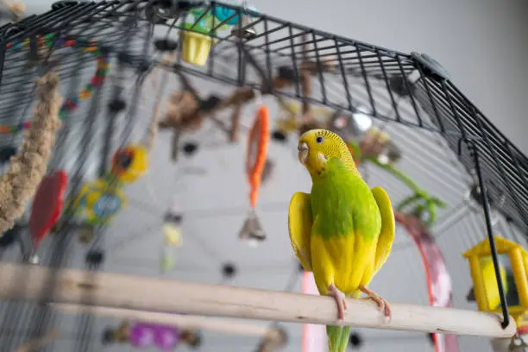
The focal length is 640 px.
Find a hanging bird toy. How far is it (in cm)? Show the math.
Location: (256, 172)
Edges: (251, 243), (261, 105)
Size in pixels = sqrt((261 - 251)^2 + (243 - 105)^2) = 138 px
Physical size: about 16.3 cm
Distance = focal length * physical size / size in pixels = 640 * 16.3 / 138 = 75.6 cm
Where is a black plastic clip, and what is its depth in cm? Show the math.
Location: (430, 66)
Edges: (411, 53), (449, 78)
Size in pixels = sqrt((449 - 411)^2 + (78 - 53)^2) = 45 px
Physical size: about 3.9 cm
Distance = focal length * physical size / size in pixels = 640 * 3.9 / 45 = 55.5 cm
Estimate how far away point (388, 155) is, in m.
0.853
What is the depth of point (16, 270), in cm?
37.0
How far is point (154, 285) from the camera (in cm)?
40.7
